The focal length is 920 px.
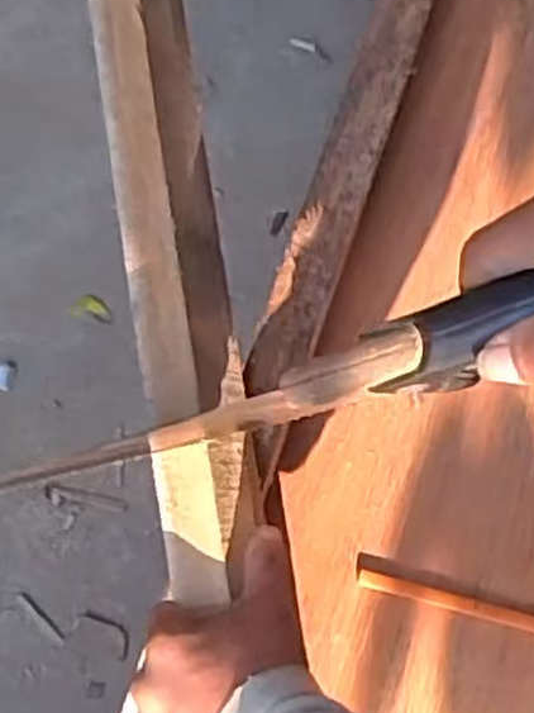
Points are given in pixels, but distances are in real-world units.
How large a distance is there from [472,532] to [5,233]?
33.29 inches

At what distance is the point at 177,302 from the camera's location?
515 millimetres

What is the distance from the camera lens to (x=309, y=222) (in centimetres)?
60.9

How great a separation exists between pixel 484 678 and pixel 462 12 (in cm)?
48.7

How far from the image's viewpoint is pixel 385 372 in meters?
0.37

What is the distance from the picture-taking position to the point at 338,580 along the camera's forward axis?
592mm

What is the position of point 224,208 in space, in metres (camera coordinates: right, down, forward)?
(-0.056, -0.192, 1.245)

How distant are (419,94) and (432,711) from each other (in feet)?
1.46

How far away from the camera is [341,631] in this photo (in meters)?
0.58

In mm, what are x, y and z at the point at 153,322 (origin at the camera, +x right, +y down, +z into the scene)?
(-63, -18, 520)

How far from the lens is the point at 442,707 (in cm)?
57.1

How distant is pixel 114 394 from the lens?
1.18 m

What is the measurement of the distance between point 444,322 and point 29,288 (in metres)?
0.94

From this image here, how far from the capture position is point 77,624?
1062mm

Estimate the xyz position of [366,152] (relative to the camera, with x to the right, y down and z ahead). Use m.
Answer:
(0.067, -0.134, 0.630)

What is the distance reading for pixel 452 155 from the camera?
0.70 metres
